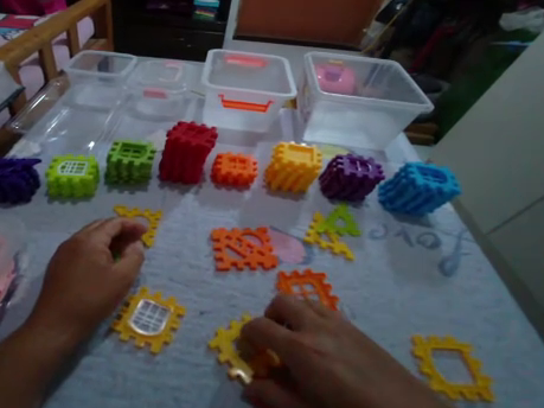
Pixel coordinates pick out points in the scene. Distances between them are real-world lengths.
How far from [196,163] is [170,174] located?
43 mm

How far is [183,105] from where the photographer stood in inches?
23.44

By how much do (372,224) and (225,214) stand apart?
180 millimetres

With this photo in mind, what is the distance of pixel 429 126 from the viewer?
1.735 m

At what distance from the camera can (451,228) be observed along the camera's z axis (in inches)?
20.97

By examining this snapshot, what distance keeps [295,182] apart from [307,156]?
4.8cm

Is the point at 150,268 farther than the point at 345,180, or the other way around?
the point at 345,180

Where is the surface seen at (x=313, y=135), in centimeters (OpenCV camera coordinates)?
(7.1, -15.1, 63.1)

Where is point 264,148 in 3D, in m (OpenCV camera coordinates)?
(-0.009, -0.109, 0.566)

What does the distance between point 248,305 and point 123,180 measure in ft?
0.739

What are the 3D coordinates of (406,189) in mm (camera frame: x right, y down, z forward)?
(156, -27, 493)

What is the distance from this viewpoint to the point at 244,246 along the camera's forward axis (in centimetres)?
43.1

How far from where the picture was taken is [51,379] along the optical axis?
29.0cm

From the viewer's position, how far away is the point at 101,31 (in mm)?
922

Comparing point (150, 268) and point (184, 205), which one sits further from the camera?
point (184, 205)

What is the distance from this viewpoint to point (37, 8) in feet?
3.161

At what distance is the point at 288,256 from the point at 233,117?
0.300m

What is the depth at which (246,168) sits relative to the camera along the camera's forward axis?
0.475 metres

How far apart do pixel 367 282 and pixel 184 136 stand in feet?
0.906

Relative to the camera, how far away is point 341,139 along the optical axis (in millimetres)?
626
